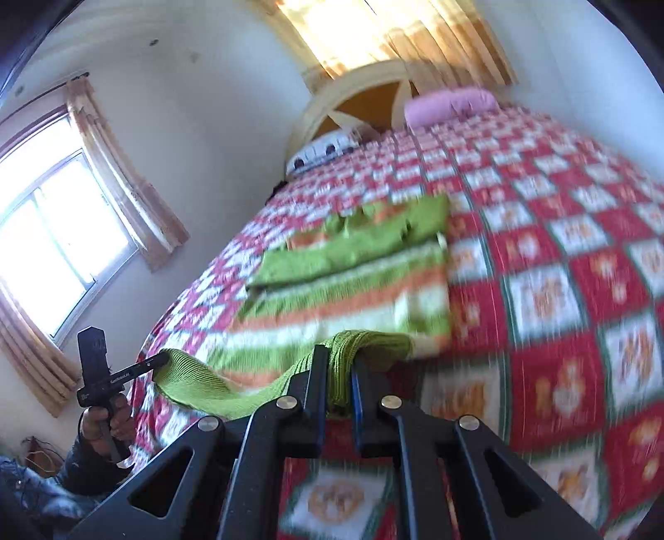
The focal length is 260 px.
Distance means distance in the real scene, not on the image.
The spot at <176, 160> and the spot at <496, 293> sit about 2398 millimeters from each other.
The range from the camera to the spot at <416, 148> is 874 millimeters.
In this photo, of the spot at <496, 293> and the spot at <345, 181>, the more distant one is the spot at <345, 181>.
The straight-line distance between the spot at <274, 341> and the spot at <416, 148> is 903 millimeters.
The distance from the camera to the spot at <412, 242> comes out to 377 millimeters.
Between the spot at <356, 165> and the spot at <176, 160>, the one that lies farther from the camera is the spot at <176, 160>.
